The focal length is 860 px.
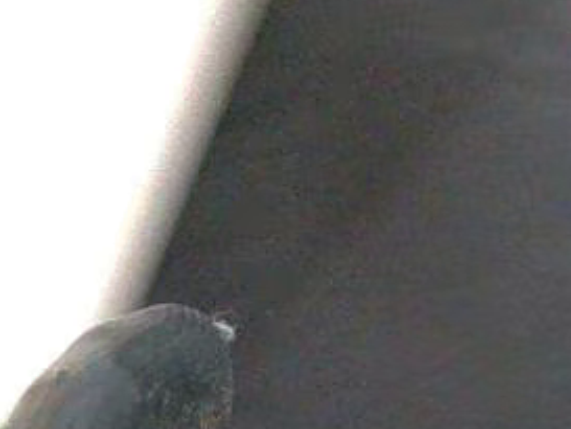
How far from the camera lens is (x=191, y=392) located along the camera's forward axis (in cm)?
8.6

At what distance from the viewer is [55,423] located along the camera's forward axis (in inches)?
2.67

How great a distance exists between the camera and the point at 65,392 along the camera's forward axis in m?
0.073

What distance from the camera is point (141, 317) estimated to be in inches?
3.69
